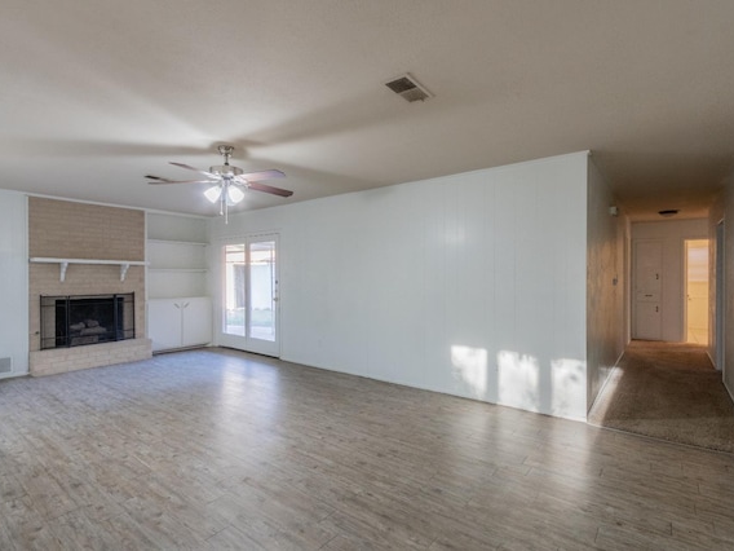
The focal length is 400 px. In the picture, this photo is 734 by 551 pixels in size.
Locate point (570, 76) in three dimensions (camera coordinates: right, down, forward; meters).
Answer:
(1.23, -1.20, 2.43)

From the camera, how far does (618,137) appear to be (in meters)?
3.51

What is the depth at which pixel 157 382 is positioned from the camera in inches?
207

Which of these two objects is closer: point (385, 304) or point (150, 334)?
point (385, 304)

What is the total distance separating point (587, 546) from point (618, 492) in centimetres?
73

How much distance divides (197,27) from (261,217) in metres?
5.21

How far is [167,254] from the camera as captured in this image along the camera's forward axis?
763 centimetres

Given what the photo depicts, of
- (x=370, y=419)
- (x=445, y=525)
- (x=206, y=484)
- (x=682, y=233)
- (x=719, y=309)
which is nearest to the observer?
(x=445, y=525)

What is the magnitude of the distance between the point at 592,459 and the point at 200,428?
336 cm

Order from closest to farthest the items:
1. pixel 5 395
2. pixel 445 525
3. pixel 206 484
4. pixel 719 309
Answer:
1. pixel 445 525
2. pixel 206 484
3. pixel 5 395
4. pixel 719 309

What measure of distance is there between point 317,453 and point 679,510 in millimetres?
2425

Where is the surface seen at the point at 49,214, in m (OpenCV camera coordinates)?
(-4.80, -0.93, 5.88)

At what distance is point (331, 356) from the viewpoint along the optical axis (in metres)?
6.05

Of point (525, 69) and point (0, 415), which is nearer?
point (525, 69)

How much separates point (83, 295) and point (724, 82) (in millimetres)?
7843

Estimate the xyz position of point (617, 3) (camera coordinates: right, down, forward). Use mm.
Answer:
(1111, -1210, 1788)

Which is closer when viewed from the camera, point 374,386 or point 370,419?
point 370,419

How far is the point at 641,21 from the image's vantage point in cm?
191

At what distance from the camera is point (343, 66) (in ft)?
7.50

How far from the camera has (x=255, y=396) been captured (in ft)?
15.3

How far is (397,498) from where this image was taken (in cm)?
256

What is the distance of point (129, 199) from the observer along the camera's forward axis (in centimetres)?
607

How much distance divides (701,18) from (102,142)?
4224mm
